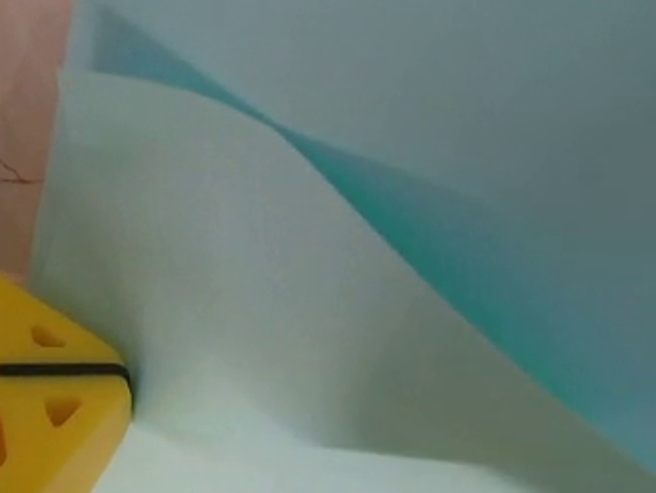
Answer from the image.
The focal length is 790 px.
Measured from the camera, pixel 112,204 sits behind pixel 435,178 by 2.6 centimeters.
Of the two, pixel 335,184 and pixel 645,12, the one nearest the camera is pixel 645,12.
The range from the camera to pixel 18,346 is 11.4 centimeters.
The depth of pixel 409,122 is 9.0 centimeters.
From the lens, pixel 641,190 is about 8.1 centimeters away.
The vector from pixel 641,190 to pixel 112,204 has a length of 7.3 centimeters.
